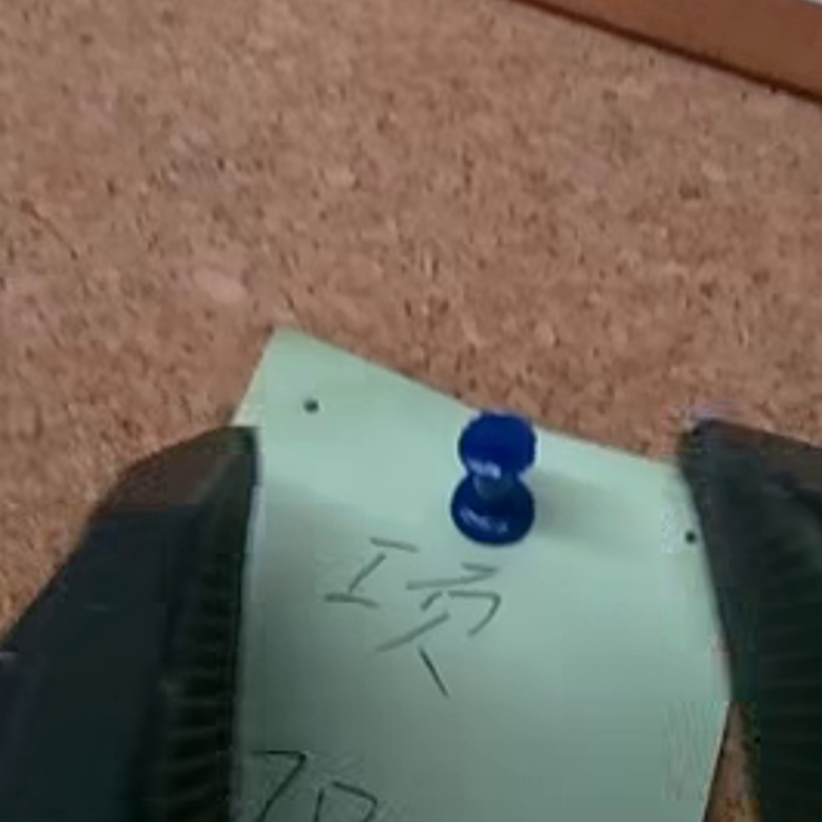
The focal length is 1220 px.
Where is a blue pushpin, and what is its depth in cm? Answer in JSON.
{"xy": [492, 508], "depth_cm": 10.8}
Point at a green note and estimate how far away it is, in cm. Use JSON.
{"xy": [483, 724], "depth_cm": 9.7}
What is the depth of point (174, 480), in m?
0.10
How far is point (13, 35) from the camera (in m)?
0.16
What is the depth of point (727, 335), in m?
0.12
